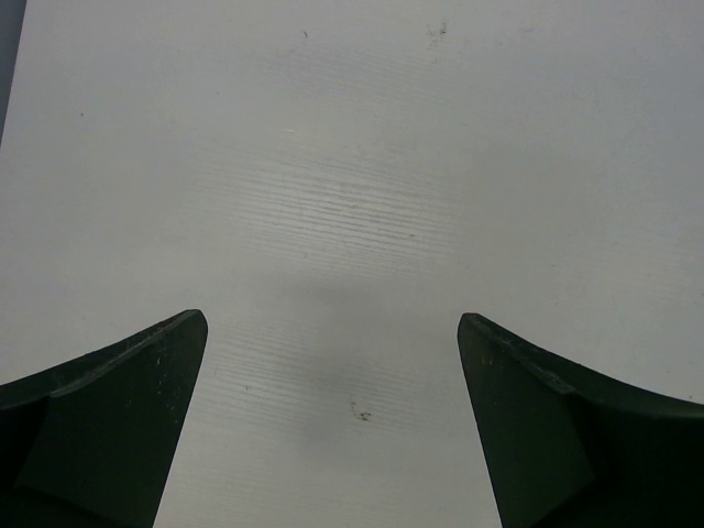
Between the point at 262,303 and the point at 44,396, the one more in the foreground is the point at 44,396.
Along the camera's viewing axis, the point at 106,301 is 12 inches out.
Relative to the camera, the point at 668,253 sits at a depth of 12 inches.
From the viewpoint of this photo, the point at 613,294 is 12 inches away.
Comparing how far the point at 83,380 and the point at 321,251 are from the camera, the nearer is the point at 83,380.
